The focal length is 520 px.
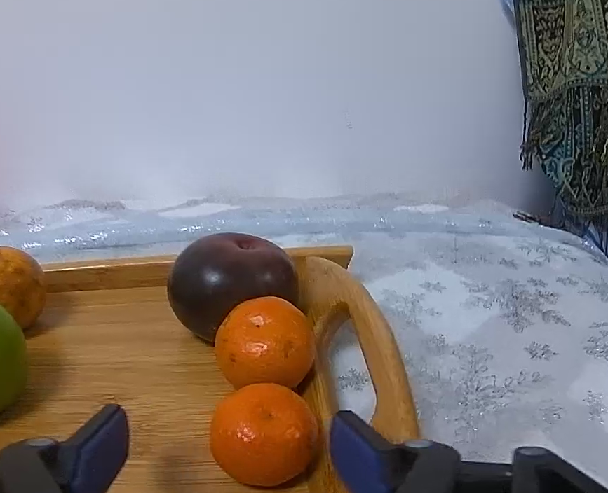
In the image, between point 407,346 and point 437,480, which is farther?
point 407,346

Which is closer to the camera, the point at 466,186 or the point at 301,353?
the point at 301,353

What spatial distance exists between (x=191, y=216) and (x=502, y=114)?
0.422 meters

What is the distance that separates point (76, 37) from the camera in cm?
57.0

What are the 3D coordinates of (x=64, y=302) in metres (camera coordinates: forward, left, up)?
(0.295, 0.146, -0.033)

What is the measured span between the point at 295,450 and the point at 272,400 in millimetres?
19

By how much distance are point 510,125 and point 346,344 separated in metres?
0.519

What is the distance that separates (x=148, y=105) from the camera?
0.610 m

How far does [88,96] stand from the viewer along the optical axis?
0.598 m

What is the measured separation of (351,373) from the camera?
22.1cm

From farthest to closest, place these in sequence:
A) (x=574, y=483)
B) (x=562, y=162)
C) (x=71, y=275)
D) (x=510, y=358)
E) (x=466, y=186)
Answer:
(x=466, y=186)
(x=562, y=162)
(x=71, y=275)
(x=510, y=358)
(x=574, y=483)

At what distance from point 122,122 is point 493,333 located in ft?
1.683

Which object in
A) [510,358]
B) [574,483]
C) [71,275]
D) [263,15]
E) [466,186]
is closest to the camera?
[574,483]

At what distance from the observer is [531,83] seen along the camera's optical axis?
0.576 m

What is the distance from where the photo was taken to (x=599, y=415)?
20.8 cm

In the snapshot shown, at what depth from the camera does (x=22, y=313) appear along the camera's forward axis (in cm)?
24.9

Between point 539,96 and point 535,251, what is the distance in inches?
9.83

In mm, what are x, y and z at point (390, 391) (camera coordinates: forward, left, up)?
(171, -30, -48)

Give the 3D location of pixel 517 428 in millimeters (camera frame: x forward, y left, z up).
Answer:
(203, -95, -75)

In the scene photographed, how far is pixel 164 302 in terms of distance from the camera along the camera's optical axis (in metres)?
0.295

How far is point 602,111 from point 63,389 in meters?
0.544

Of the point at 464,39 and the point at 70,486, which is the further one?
the point at 464,39

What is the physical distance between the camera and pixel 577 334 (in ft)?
0.919
